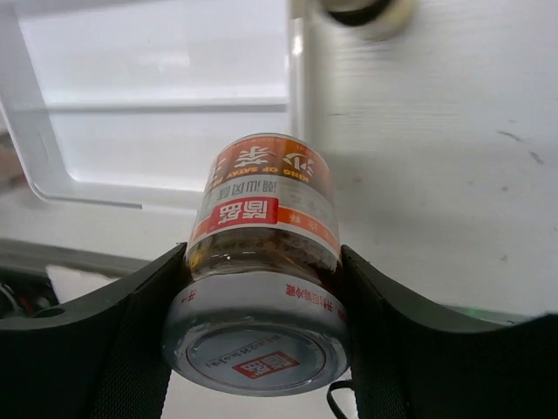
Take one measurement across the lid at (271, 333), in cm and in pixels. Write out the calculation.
True span ≈ 5.4 cm
Opposite edges: (164, 333), (348, 333)
Span in pixels = 348 − 164 = 184 px
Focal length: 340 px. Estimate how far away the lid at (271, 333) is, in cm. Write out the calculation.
Distance = focal length × true span / span in pixels = 340 × 5.4 / 184 = 10.0 cm
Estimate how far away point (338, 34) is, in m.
0.226
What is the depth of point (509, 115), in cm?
21.3
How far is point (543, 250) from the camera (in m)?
0.241
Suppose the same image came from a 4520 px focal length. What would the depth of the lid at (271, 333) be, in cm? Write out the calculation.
Distance = focal length × true span / span in pixels = 4520 × 5.4 / 184 = 132.7 cm
